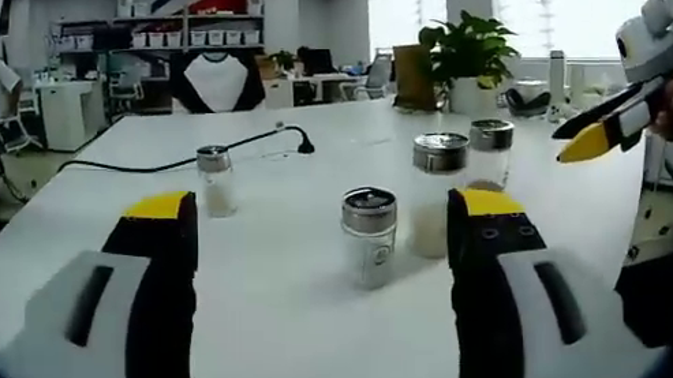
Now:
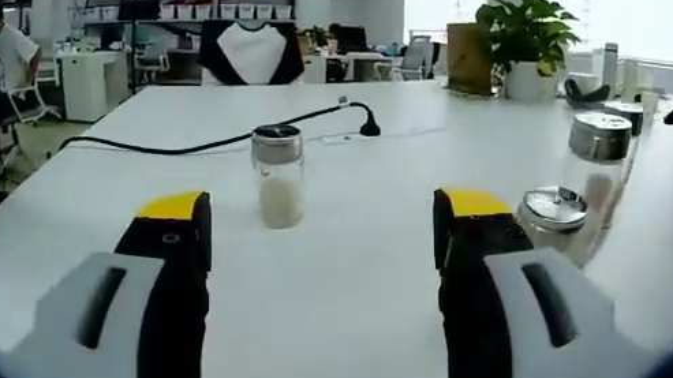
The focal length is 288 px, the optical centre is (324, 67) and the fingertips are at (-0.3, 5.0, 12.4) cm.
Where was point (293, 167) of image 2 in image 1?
[227, 176]
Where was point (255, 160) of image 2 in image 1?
[200, 171]
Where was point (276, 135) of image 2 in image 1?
[211, 153]
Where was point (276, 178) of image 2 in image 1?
[217, 184]
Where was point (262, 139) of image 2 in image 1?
[202, 155]
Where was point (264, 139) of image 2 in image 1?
[203, 155]
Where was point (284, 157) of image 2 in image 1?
[218, 168]
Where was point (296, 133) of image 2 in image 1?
[225, 151]
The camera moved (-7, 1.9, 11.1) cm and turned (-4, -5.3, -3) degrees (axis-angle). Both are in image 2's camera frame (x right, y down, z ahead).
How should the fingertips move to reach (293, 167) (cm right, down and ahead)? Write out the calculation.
Same point in image 1: (227, 176)
Lens distortion: too large to triangulate
Depth by eye ≈ 22.9 cm
Right of the camera ≈ -2.7 cm
Down from the camera ≈ 8.3 cm
From the fingertips = (right, down, depth) − fingertips = (-2.7, 8.3, 22.9) − (-0.3, 5.0, 12.4) = (-2.4, 3.3, 10.5) cm
Between the fingers? no
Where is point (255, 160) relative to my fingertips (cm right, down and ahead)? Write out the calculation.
Same point in image 1: (200, 171)
Lens distortion: too large to triangulate
Depth by eye ≈ 22.5 cm
Right of the camera ≈ -5.7 cm
Down from the camera ≈ 7.7 cm
From the fingertips = (right, down, depth) − fingertips = (-5.7, 7.7, 22.5) − (-0.3, 5.0, 12.4) = (-5.4, 2.7, 10.1) cm
Between the fingers? no
